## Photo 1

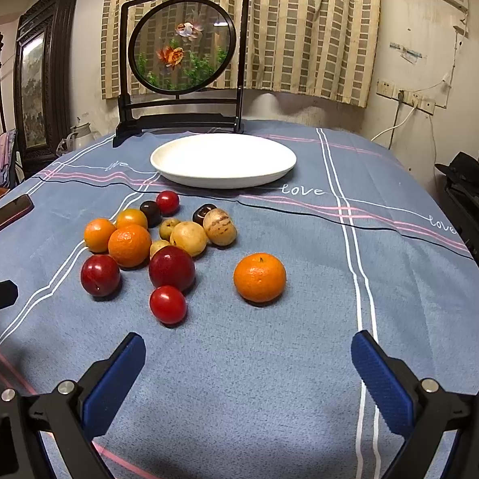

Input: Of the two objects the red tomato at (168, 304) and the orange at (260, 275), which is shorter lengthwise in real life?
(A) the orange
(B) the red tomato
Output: B
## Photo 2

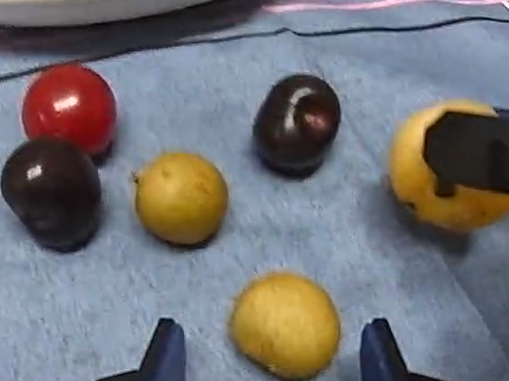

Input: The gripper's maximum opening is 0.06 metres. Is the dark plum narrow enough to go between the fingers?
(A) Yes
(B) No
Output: A
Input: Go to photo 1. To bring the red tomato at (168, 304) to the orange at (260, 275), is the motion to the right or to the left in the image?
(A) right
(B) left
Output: A
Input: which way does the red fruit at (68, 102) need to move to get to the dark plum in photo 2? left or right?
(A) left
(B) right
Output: B
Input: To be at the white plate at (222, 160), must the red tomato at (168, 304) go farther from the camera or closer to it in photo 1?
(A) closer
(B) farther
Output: B
